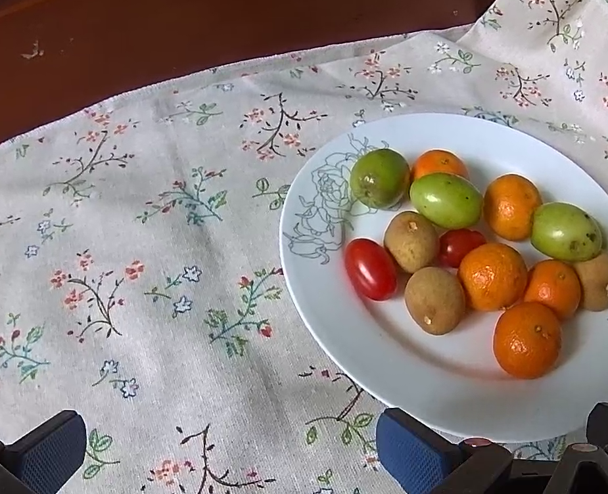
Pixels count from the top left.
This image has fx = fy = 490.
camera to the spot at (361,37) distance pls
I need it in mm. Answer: about 358mm
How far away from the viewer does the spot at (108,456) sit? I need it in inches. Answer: about 7.2in
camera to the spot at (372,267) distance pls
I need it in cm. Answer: about 21.9cm
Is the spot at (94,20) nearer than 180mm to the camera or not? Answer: no
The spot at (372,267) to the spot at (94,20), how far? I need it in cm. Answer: about 23.2cm
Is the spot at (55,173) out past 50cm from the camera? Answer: no
